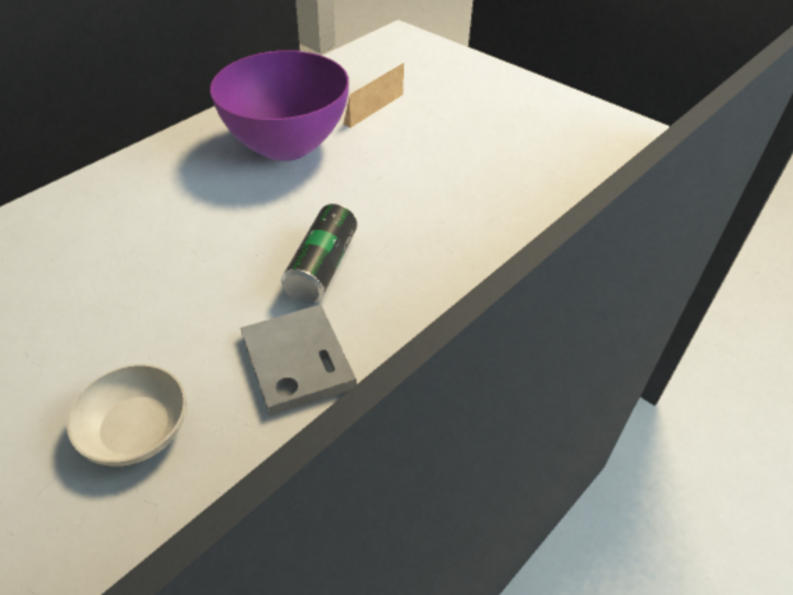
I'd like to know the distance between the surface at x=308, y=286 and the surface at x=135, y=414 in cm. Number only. 23
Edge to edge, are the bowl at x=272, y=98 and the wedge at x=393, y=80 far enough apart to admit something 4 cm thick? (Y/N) N
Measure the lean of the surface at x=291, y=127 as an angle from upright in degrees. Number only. 9
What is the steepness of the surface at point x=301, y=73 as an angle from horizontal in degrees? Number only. 72
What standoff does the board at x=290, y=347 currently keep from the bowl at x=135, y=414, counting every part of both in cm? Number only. 7
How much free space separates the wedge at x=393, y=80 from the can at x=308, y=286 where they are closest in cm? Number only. 25
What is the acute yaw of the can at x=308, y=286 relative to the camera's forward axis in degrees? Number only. 14
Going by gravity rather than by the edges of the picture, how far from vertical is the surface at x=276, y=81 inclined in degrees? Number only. 24
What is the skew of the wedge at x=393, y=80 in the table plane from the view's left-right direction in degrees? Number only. 51
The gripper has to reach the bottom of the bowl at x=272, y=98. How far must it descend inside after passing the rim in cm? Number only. 10
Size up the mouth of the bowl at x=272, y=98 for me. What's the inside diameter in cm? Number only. 19
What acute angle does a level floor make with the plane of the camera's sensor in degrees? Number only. 44
